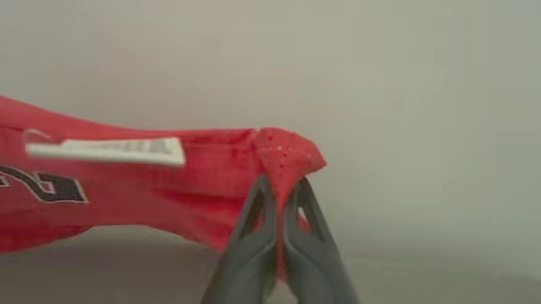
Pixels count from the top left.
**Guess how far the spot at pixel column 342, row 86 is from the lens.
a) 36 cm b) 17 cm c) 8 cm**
a

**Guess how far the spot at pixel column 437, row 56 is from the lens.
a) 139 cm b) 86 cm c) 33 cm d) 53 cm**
c

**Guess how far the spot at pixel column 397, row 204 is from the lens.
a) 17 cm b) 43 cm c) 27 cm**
b

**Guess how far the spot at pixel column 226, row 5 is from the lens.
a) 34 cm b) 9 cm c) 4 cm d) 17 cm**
a

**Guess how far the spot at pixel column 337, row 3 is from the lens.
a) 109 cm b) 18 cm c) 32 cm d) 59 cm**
c

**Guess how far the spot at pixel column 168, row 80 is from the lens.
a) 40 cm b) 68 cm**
a

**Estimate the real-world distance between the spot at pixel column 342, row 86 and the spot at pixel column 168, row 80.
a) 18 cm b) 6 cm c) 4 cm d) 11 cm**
a

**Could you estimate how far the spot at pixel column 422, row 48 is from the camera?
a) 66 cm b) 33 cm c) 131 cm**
b

